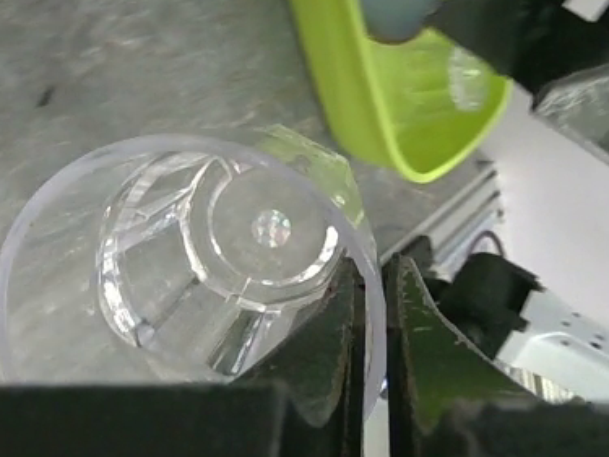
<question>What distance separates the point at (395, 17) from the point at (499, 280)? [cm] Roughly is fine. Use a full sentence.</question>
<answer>The real-world distance between the point at (395, 17) and the point at (499, 280) is approximately 26 cm.</answer>
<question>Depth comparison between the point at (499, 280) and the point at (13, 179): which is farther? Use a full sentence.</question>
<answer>When the point at (499, 280) and the point at (13, 179) are compared by camera distance, the farther is the point at (499, 280).</answer>
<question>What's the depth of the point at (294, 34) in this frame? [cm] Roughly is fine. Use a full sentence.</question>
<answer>From the look of it, the point at (294, 34) is 53 cm from the camera.</answer>
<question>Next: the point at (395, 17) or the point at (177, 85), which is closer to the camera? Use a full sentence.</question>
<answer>Between the point at (177, 85) and the point at (395, 17), the nearer to the camera turns out to be the point at (177, 85).</answer>
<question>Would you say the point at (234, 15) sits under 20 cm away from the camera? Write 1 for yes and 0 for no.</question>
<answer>0</answer>
